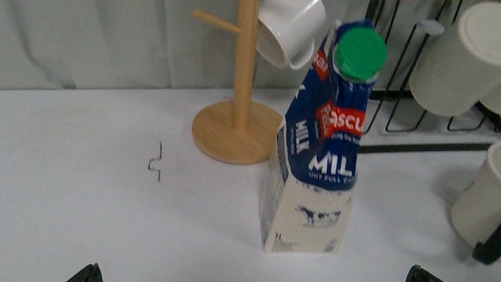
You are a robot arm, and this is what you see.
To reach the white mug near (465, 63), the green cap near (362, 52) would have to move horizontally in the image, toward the right.
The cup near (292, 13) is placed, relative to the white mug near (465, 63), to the left in this shot.
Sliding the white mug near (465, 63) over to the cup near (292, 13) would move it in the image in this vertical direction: up.
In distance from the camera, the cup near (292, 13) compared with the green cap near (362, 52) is farther.
